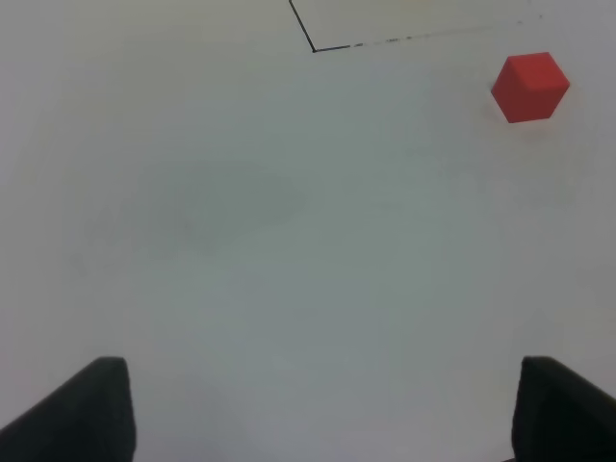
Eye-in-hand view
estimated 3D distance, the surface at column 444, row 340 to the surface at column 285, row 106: 22.8 centimeters
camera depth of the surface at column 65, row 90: 47.4 centimeters
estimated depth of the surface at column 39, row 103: 46.5 centimeters
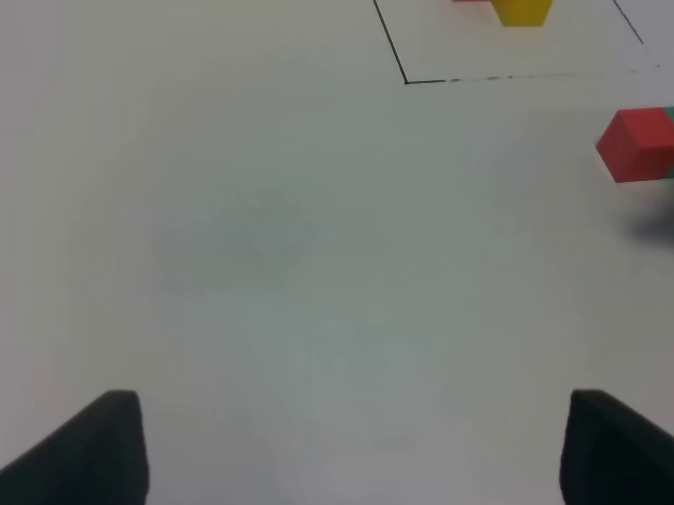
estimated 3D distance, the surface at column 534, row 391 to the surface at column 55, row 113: 38.5 centimeters
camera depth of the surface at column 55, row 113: 47.6 centimeters
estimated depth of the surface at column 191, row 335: 38.3 centimeters
